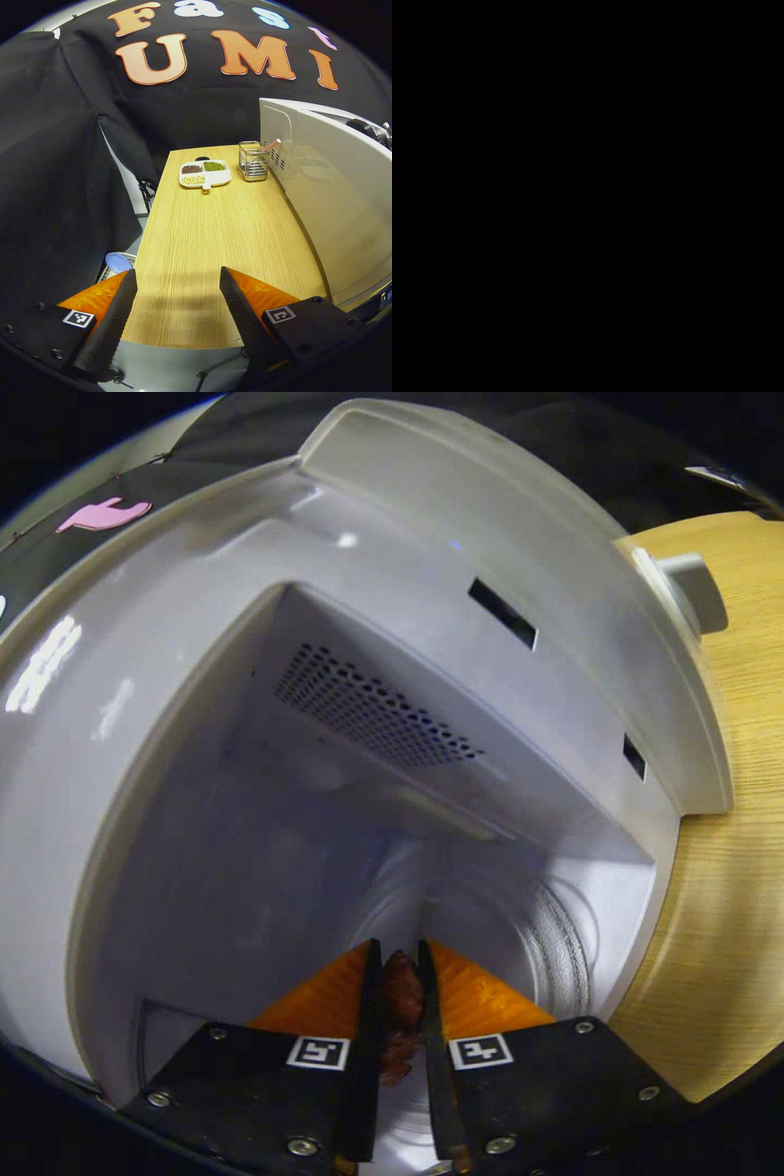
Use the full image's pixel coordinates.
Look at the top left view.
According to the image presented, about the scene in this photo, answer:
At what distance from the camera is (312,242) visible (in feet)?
1.00

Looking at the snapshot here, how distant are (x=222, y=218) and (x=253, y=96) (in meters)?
0.66

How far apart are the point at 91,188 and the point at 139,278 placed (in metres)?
0.57

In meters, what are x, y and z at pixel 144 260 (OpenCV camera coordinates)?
(-0.101, 0.148, 0.318)

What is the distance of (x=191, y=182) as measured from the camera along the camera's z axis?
0.53 meters

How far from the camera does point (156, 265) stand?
12.17 inches

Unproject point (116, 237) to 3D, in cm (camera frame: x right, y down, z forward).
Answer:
(-44.7, 27.1, 88.5)

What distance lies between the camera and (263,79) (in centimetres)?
57.3

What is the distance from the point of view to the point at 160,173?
1024 millimetres

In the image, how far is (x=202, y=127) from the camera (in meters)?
0.77

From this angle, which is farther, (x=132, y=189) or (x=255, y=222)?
(x=132, y=189)

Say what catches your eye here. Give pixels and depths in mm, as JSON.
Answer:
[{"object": "bench", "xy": [216, 234], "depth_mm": 370}]

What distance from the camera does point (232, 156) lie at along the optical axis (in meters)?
0.69

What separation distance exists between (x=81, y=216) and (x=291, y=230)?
0.72 meters

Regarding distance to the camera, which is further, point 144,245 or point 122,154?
point 122,154

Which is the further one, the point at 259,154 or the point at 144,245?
the point at 259,154

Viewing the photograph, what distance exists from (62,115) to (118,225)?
73.4 centimetres

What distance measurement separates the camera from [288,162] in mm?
406
